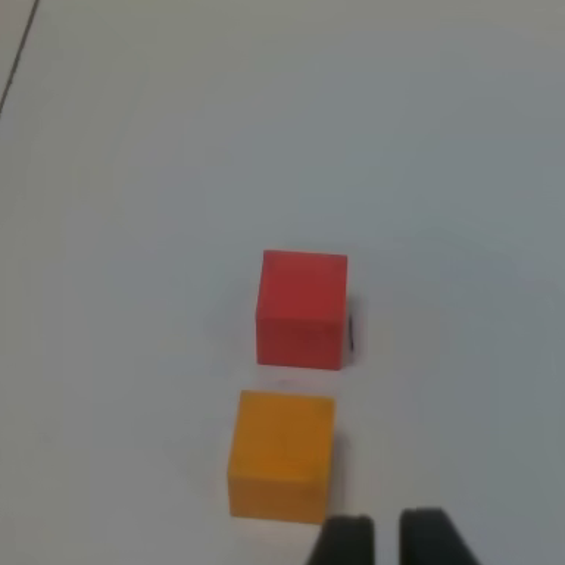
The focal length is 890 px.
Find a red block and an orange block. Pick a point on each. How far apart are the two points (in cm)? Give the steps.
Red block: at (303, 309), depth ≈ 40.4 cm
Orange block: at (278, 453), depth ≈ 36.1 cm
Offset across the image ≈ 6.0 cm
Depth offset = 40.4 - 36.1 = 4.3 cm
Distance = √(offset across the image² + depth offset²) = √(6.0² + 4.3²) = 7.4 cm
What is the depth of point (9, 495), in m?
0.38
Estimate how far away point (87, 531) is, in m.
0.38
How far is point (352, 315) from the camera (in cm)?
45.9
